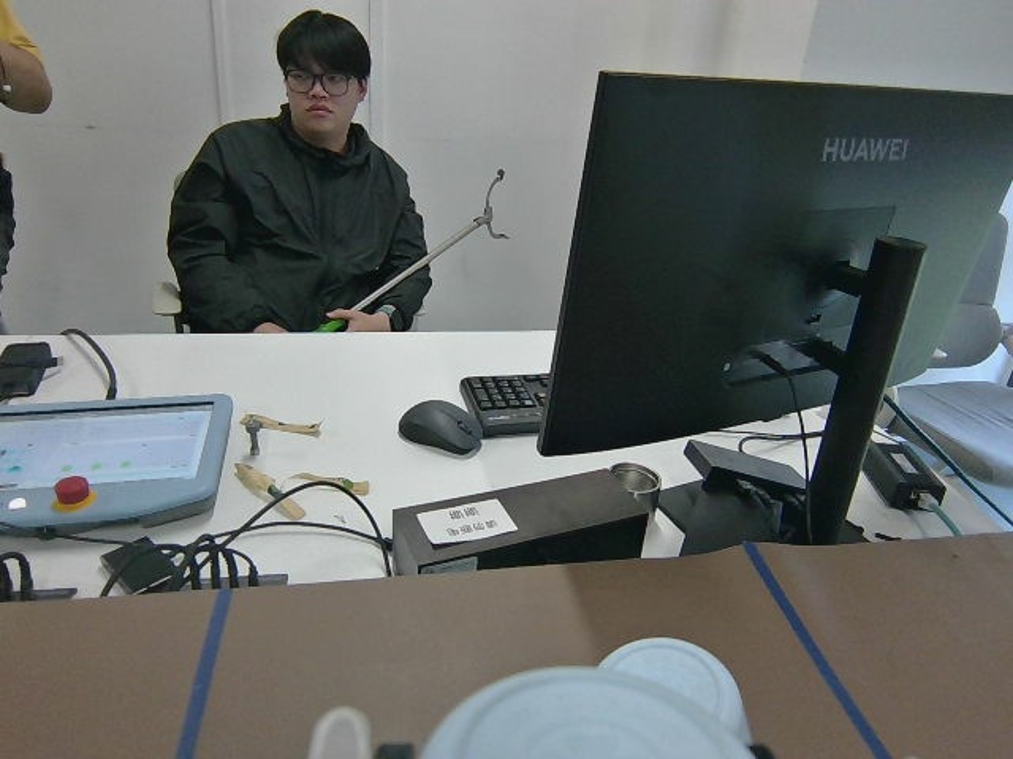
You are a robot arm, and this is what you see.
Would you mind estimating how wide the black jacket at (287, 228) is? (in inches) 21.7 inches, roughly.
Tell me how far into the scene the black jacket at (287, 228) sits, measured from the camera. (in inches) Roughly 61.5 inches.
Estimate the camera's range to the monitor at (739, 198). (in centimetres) Somewhere near 57.5 centimetres.
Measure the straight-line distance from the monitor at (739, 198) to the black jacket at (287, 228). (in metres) Close to 1.198 metres.
